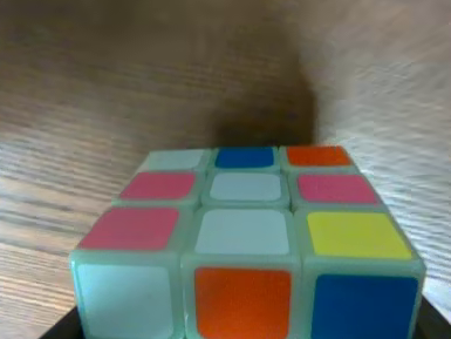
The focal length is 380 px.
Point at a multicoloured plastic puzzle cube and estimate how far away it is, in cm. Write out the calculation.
Position in the image: (245, 255)
Edges: (76, 248), (416, 252)
Apparent size = sqrt((416 - 76)^2 + (252 - 248)^2) = 340 px
True size: about 5.9 cm
Depth = focal length * true size / apparent size = 380 * 5.9 / 340 = 6.6 cm
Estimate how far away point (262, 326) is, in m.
0.07
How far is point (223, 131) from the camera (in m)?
0.12
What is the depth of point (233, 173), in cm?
9.5
